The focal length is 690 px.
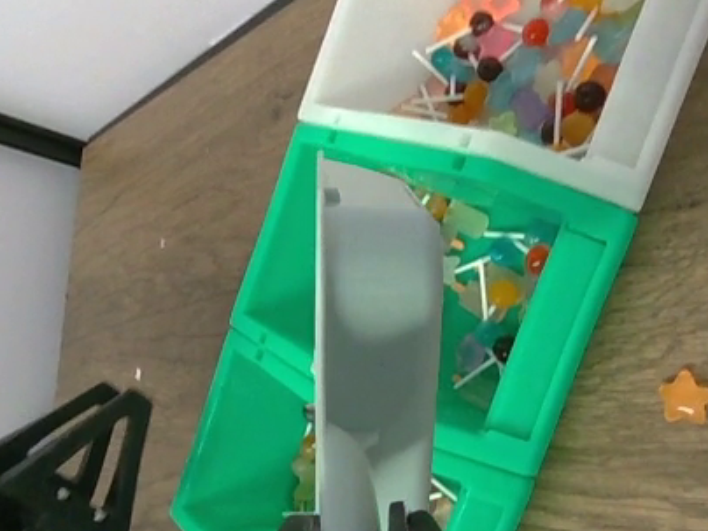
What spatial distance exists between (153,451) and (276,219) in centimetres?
29.8

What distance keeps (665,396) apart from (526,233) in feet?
0.33

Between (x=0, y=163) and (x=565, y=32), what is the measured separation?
0.70m

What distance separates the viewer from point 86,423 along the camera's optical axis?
0.34 m

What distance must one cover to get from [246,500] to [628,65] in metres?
0.31

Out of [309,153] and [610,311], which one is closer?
[610,311]

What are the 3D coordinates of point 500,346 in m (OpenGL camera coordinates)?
(0.071, -0.040, -0.333)

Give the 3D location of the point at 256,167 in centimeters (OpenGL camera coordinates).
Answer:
(-7.7, 7.7, -54.7)

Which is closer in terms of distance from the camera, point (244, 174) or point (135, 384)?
point (244, 174)

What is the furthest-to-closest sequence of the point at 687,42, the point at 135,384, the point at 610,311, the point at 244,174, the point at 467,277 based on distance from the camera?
the point at 135,384 → the point at 244,174 → the point at 467,277 → the point at 610,311 → the point at 687,42

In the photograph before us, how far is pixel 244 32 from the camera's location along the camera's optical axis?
0.62 metres

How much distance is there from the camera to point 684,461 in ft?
0.91

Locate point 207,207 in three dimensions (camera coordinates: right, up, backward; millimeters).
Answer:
(-126, 49, -589)

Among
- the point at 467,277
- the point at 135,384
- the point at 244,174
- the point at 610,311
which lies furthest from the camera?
the point at 135,384

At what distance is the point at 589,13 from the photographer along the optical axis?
1.108 ft

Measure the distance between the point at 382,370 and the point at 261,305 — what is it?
0.907 feet

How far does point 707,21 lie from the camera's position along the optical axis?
0.28 m

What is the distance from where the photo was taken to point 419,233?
0.12m

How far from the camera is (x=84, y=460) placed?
39.1 cm

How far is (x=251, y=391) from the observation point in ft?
1.30

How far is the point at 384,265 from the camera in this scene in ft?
0.39

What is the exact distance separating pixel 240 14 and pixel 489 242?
0.38m

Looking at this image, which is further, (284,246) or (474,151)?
(284,246)
